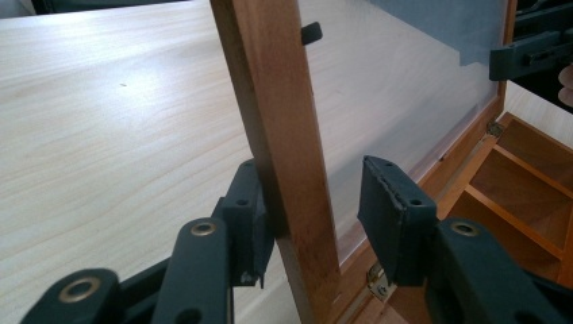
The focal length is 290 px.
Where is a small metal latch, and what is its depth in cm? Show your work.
Pixel: (380, 286)
Edges: (370, 270), (388, 296)
Size in pixels = √((388 - 370)² + (296 - 270)²) = 32 px
True size ≈ 1.1 cm
Depth = focal length × true size / size in pixels = 290 × 1.1 / 32 = 10.0 cm
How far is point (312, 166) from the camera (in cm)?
8.0
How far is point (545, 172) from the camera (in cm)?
24.1
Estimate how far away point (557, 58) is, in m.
0.19
